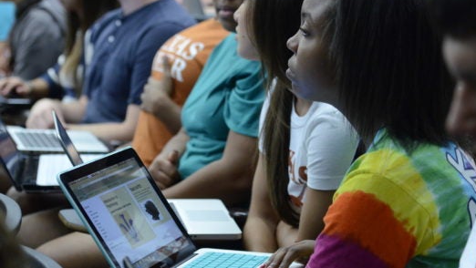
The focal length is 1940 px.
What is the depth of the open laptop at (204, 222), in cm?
350.3
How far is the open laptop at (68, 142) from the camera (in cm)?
329.4
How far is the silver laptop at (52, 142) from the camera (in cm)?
416.1
